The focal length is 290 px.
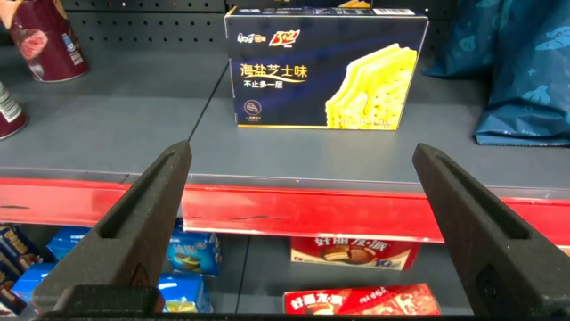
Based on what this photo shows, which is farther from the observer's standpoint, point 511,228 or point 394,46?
point 394,46

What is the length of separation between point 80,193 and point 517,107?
0.398 meters

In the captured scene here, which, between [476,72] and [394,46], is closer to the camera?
[394,46]

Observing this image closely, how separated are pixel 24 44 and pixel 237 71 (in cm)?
29.5

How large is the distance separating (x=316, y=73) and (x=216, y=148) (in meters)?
0.115

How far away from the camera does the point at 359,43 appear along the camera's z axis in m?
0.249

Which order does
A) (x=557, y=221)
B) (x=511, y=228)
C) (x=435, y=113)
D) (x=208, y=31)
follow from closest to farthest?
(x=511, y=228) < (x=557, y=221) < (x=435, y=113) < (x=208, y=31)

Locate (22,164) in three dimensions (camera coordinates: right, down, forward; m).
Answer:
(-0.230, 0.005, 0.254)

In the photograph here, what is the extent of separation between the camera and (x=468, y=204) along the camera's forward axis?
0.090 meters

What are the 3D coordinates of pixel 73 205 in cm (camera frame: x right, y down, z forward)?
(-18.4, 4.0, 25.2)

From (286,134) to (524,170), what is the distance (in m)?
0.210

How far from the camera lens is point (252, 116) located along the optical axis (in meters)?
0.292

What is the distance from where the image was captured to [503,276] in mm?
73

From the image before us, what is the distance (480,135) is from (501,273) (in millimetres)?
251

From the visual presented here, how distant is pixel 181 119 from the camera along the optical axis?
31.4 cm

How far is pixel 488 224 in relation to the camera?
0.082m

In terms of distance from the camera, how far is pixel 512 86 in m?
0.273

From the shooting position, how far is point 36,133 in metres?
0.294

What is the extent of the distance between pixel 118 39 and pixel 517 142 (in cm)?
57.6

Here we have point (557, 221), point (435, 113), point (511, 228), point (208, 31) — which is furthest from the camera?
point (208, 31)

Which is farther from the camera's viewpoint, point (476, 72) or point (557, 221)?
point (476, 72)

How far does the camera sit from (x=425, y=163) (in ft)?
0.392

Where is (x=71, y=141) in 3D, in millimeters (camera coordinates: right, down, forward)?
(-208, -18, 283)
